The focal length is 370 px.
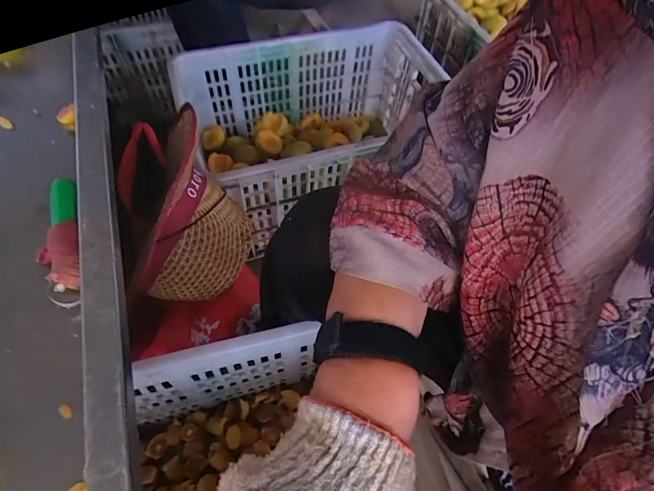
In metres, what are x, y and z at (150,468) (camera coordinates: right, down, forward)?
(-0.280, 0.353, 0.594)

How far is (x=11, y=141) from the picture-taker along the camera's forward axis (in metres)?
0.441

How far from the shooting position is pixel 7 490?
0.872 ft

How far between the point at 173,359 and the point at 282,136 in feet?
2.049

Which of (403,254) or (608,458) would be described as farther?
(403,254)

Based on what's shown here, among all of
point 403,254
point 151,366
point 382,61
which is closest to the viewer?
point 403,254

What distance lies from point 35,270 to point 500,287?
15.87 inches

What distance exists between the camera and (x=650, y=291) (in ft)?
0.515

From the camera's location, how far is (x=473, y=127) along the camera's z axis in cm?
22.0

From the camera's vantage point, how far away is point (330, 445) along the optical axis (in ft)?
0.609

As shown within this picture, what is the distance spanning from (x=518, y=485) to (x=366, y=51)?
88.7 cm

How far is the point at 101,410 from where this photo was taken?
0.823ft

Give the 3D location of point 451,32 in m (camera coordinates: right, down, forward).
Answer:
(0.309, -0.527, 0.925)

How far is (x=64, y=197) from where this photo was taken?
0.368 m

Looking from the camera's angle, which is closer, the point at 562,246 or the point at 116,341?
the point at 562,246

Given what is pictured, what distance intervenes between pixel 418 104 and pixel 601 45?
0.361 ft

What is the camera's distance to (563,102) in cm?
18.8

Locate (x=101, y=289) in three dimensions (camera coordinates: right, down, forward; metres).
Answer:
(-0.177, 0.034, 0.293)

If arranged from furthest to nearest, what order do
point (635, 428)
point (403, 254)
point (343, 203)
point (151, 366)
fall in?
point (151, 366) → point (343, 203) → point (403, 254) → point (635, 428)

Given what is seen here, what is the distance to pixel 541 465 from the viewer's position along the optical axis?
8.53 inches

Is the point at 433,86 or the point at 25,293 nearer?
the point at 433,86

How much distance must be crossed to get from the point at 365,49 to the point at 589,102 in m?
0.800

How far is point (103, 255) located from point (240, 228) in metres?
0.243
